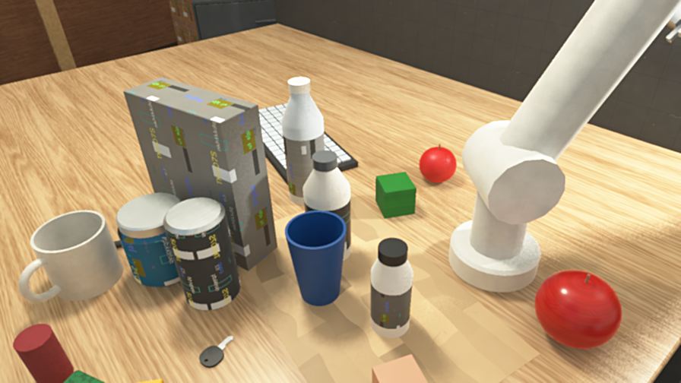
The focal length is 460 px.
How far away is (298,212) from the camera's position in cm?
70.5

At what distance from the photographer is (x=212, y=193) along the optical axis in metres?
0.559

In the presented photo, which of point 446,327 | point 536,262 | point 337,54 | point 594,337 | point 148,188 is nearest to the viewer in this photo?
point 594,337

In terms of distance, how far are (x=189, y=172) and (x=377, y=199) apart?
0.281 meters

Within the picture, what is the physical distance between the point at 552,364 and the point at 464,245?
16.3cm

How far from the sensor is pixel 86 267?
1.799 ft

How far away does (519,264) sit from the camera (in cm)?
54.7

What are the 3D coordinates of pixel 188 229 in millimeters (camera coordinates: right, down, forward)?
(-157, 40, 480)

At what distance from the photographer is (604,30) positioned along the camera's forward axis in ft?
1.381

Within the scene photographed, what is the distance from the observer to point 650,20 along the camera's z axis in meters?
0.407

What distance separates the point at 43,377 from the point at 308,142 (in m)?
0.407

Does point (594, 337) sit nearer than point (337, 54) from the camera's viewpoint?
Yes

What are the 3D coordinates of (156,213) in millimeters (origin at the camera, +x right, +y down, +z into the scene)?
(-218, 27, 551)

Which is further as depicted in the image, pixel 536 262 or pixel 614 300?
pixel 536 262

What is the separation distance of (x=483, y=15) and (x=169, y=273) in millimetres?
840

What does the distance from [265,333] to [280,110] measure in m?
0.570

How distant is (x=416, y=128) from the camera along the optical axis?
3.045 feet

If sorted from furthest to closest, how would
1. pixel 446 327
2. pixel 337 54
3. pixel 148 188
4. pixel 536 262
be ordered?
pixel 337 54
pixel 148 188
pixel 536 262
pixel 446 327

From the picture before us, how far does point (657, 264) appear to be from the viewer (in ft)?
1.934

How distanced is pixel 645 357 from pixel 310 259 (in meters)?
0.360

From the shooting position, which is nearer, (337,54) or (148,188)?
(148,188)

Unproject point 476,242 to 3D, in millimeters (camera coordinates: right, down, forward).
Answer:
(165, 62, 564)

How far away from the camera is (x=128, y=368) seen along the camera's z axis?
48.5cm
